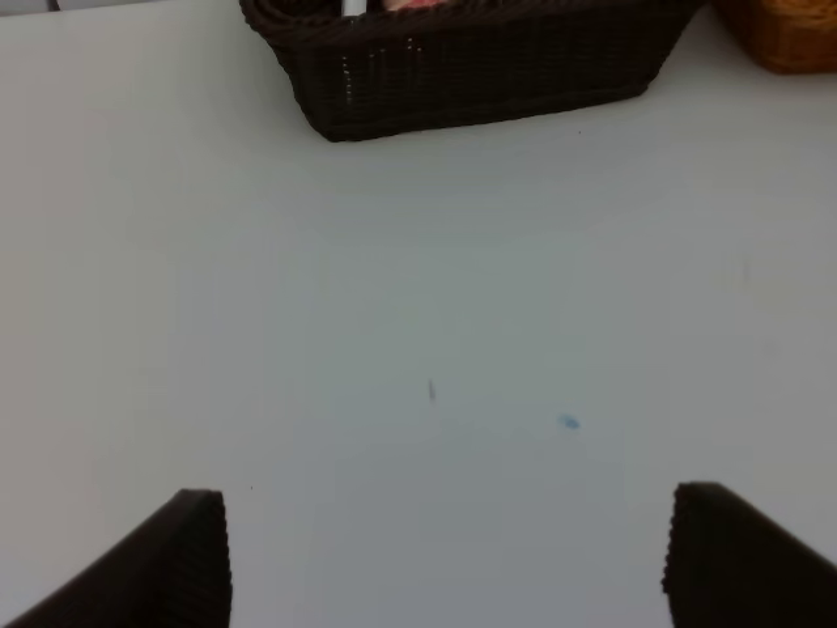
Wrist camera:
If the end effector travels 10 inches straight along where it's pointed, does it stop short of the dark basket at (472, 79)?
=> Yes
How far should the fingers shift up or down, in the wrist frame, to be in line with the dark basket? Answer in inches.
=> up 0.7
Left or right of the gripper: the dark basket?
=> right
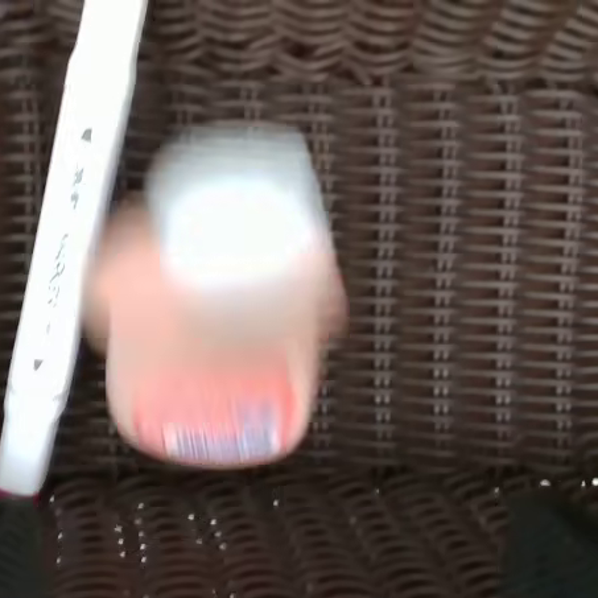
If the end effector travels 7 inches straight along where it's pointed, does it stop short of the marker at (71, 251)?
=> No
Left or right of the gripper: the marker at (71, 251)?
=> left
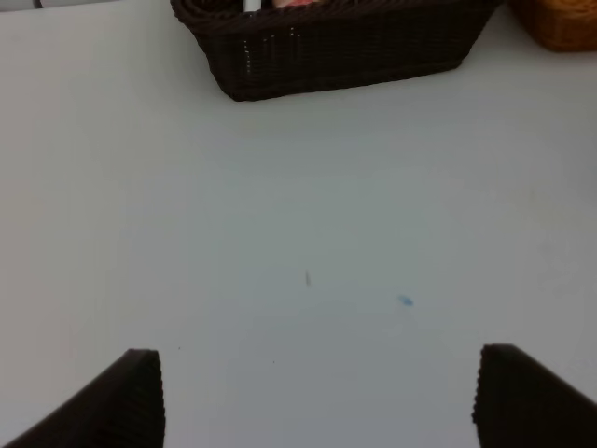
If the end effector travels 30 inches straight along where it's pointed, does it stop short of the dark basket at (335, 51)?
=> No
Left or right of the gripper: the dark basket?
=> right
